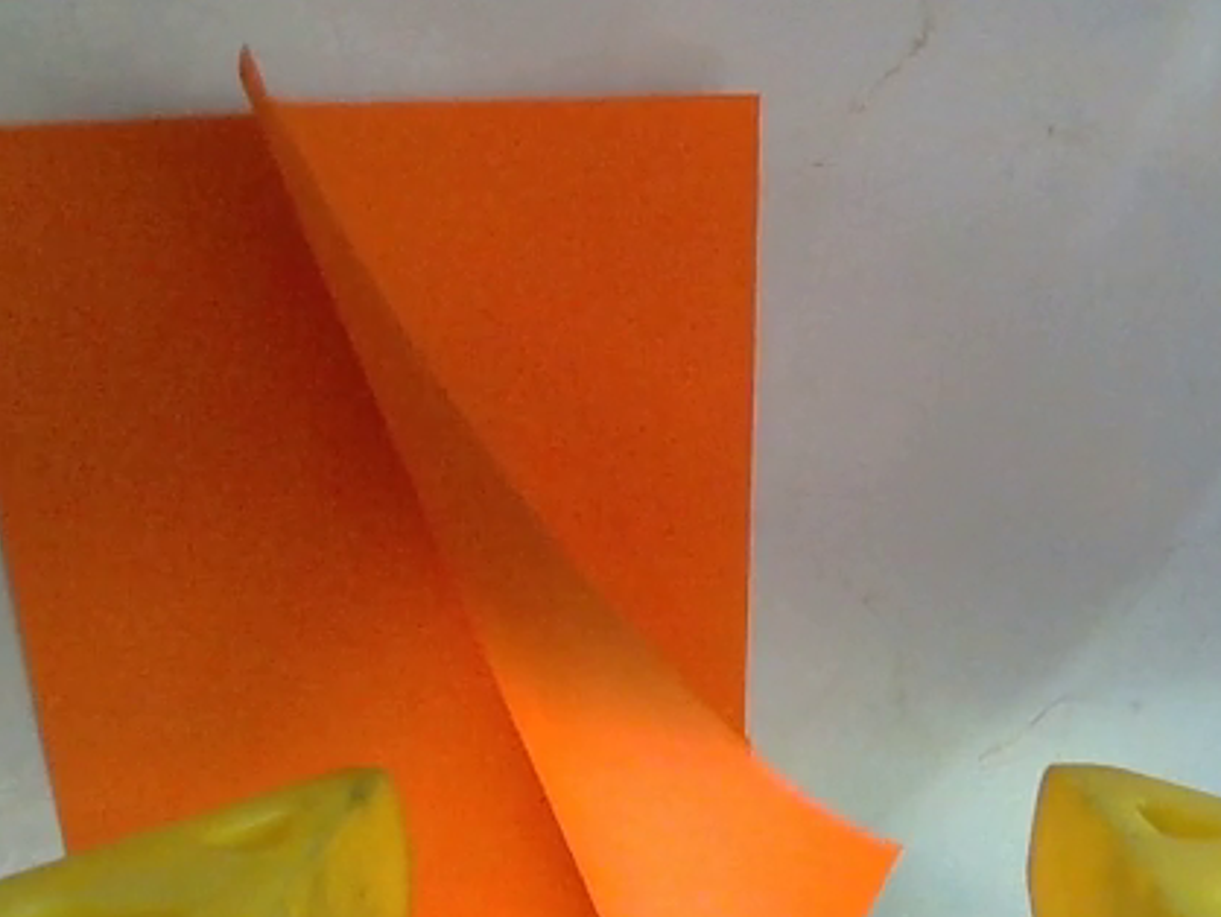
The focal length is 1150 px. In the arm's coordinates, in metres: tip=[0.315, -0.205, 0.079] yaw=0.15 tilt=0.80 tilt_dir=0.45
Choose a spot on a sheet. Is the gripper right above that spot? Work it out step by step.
Sheet: at (205, 492)
Where the gripper would land: (352, 609)
Gap right in the image ≈ -0.015 m
Gap up in the image ≈ 0.019 m
Image right, in the arm's axes = (cos(yaw), sin(yaw)) = (cos(0.15), sin(0.15)) = (0.989, 0.149)
Image up, in the arm's axes = (-sin(yaw), cos(yaw)) = (-0.149, 0.989)
Move = gap right × image right + gap up × image up = -0.015 × (0.989, 0.149) + 0.019 × (-0.149, 0.989) = (-0.018, 0.017) m
Target = tip + move = (0.315, -0.205) + (-0.018, 0.017) = (0.297, -0.188) m
Distance to move = √((-0.018)² + 0.017²) = 0.025 m
Lined up (within 0.02 m)? 0.025 ≥ 0.02, so no
